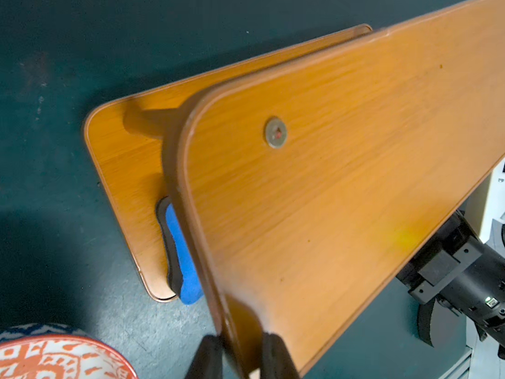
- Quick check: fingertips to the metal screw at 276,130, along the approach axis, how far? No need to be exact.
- 0.02 metres
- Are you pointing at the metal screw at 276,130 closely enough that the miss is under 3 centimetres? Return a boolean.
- false
